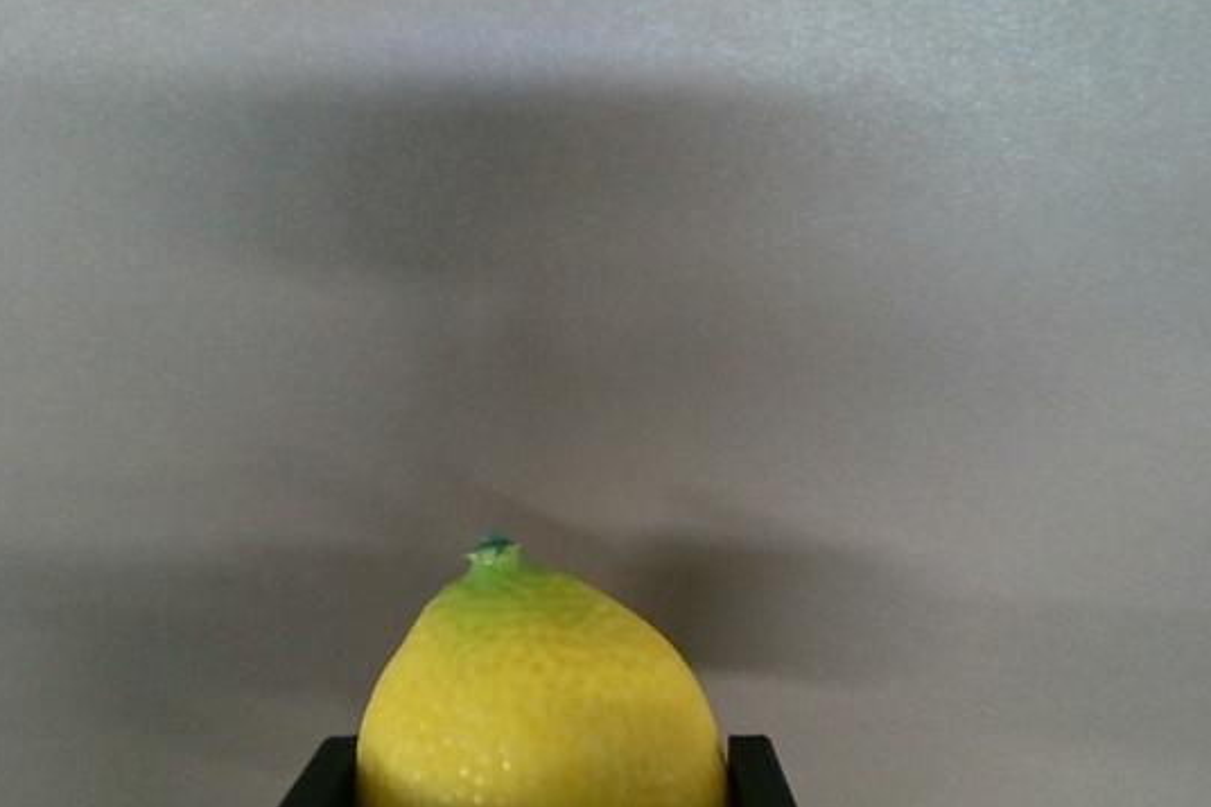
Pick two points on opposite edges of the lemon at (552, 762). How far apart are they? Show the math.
Actual size: about 5.8 cm
Opposite edges: (358, 762), (724, 762)
Size in pixels = 724 - 358 = 366 px
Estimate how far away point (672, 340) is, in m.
0.17
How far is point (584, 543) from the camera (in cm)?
19.1
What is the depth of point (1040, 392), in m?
0.17
